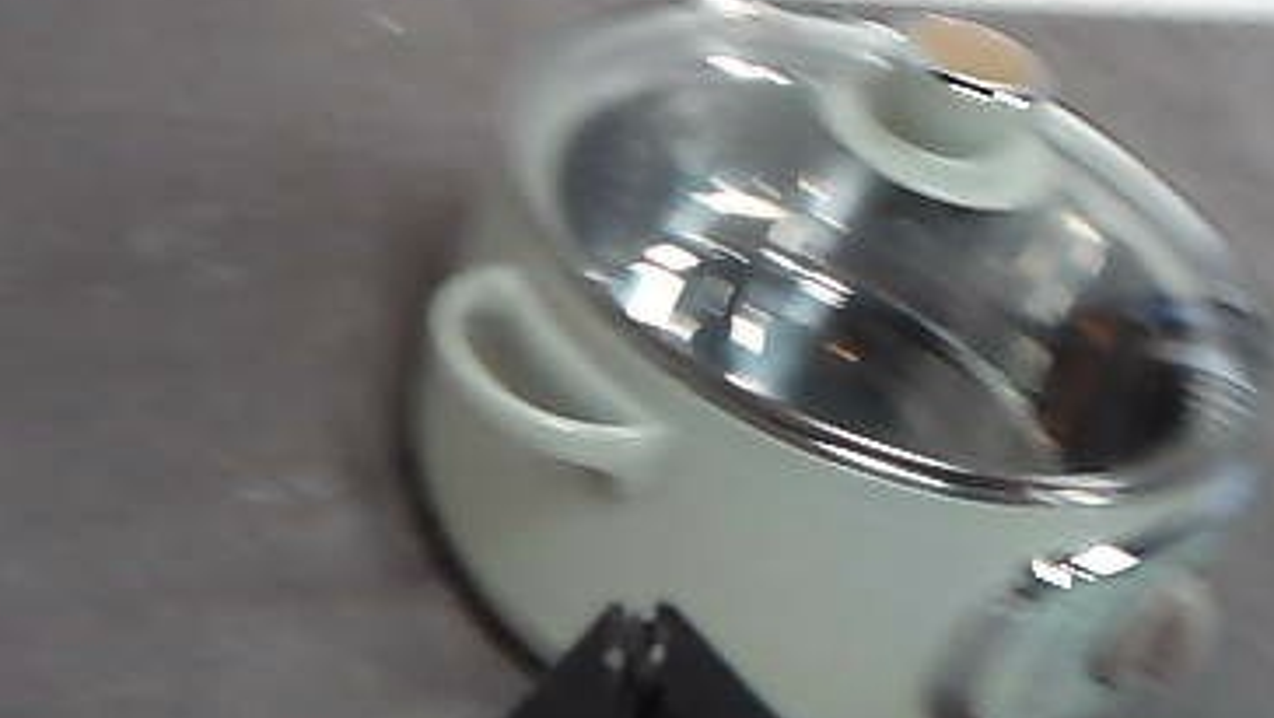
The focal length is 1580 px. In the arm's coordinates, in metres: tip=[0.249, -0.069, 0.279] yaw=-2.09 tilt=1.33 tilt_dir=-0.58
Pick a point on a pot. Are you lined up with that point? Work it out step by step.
Pot: pixel (719, 530)
Spot straight below the gripper: below the picture
Error right in the picture ≈ 0.061 m
Error up in the picture ≈ 0.200 m
Picture right, in the arm's axes = (cos(yaw), sin(yaw)) = (cos(-2.09), sin(-2.09)) = (-0.496, -0.868)
Picture up, in the arm's axes = (-sin(yaw), cos(yaw)) = (0.868, -0.496)
Move = error right · picture right + error up · picture up = 0.061 · (-0.496, -0.868) + 0.200 · (0.868, -0.496) = (0.143, -0.152) m
Target = tip + move = (0.249, -0.069) + (0.143, -0.152) = (0.392, -0.221) m
Distance to move = √(0.143² + (-0.152)²) = 0.209 m
Lined up (within 0.02 m)? 0.209 ≥ 0.02, so no
